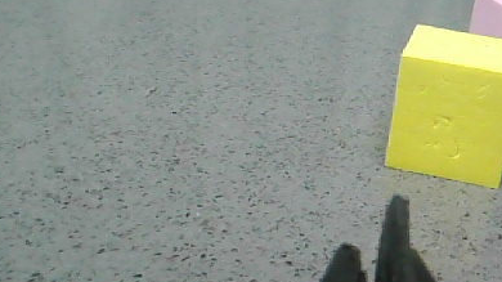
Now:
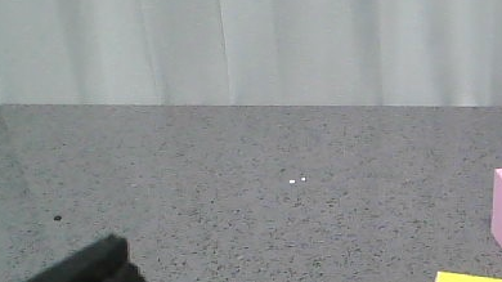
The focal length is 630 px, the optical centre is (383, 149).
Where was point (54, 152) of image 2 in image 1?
out of view
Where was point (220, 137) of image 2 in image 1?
out of view
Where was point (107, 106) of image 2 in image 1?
out of view
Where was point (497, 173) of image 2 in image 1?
out of view
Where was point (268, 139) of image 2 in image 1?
out of view
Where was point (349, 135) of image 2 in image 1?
out of view
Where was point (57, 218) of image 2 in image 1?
out of view
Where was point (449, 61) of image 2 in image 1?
out of view
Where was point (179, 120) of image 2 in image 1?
out of view
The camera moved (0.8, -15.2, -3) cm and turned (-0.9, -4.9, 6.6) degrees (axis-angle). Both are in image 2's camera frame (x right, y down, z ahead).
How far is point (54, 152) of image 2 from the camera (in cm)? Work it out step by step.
In image 1: out of view, so can't triangulate
Depth by eye ≈ 65.9 cm
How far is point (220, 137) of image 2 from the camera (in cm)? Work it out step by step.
In image 1: out of view, so can't triangulate
Depth by eye ≈ 68.6 cm
